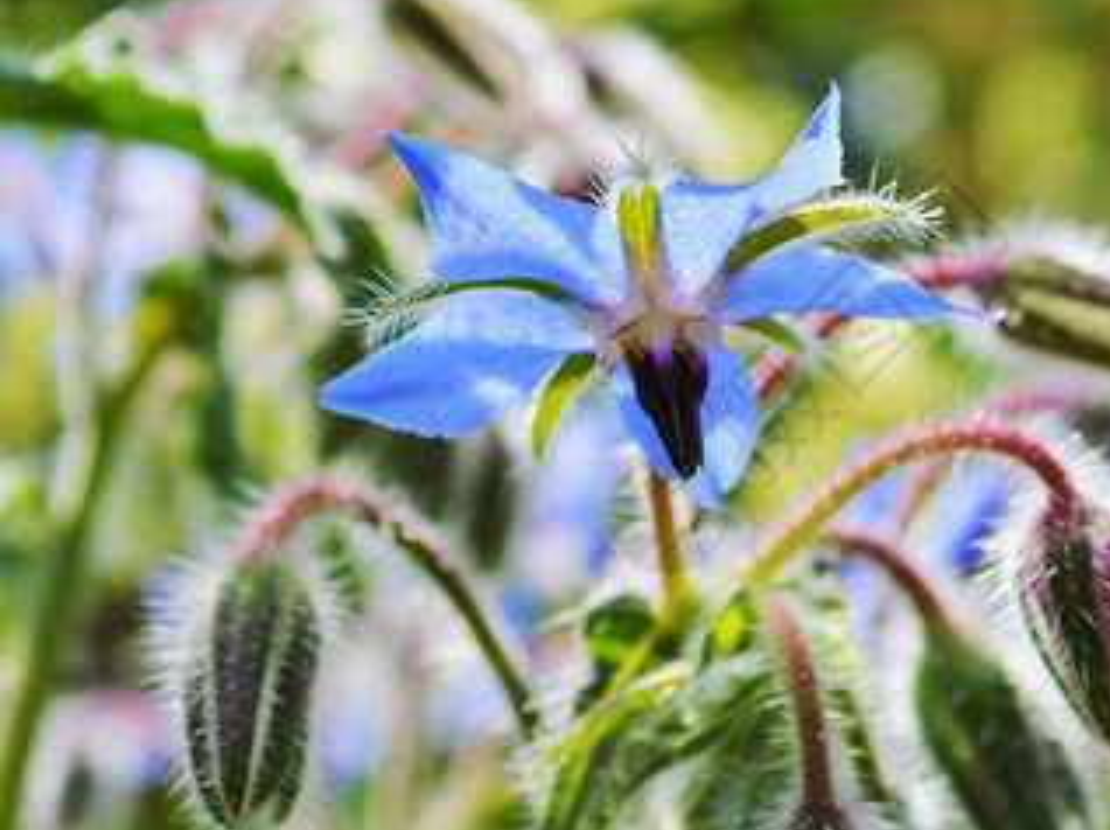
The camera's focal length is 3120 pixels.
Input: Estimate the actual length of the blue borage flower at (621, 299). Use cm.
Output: Physically, the blue borage flower at (621, 299) is about 2.5 centimeters in length.
